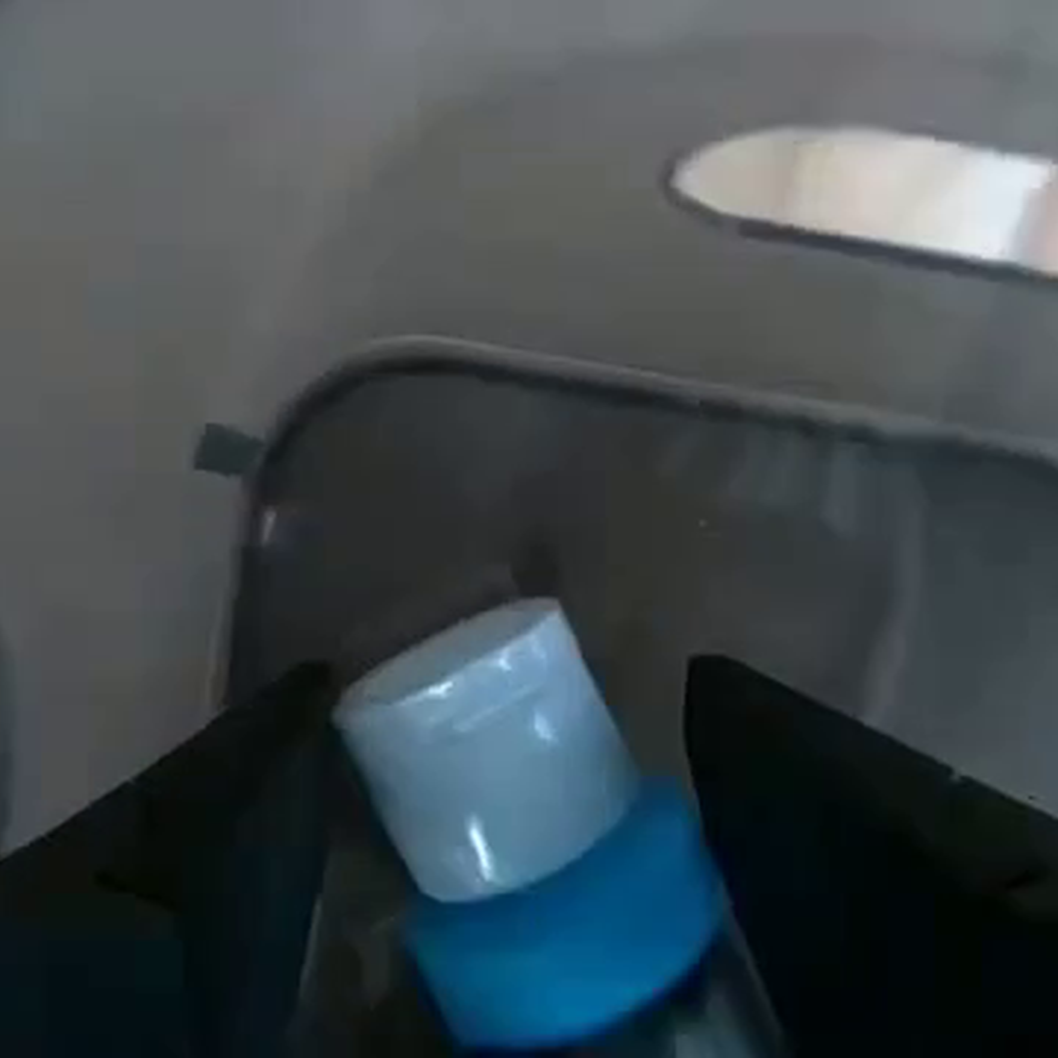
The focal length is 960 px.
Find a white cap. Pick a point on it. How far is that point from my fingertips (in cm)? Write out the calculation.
Where the fingertips would meet: at (530, 691), depth: about 10.9 cm
White cap: at (471, 721), depth: about 9.4 cm
Forward = object depth - fingertip depth = 9.4 - 10.9 = -1.5 cm
Right of the fingertips: about -0.7 cm
Down from the fingertips: about 0.0 cm
Straight-line distance = sqrt(forward^2 + right^2 + down^2) = sqrt((-1.5)^2 + (-0.7)^2 + 0.0^2) = 1.7 cm
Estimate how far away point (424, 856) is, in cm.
9.6
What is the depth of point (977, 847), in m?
0.063
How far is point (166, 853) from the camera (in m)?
0.063
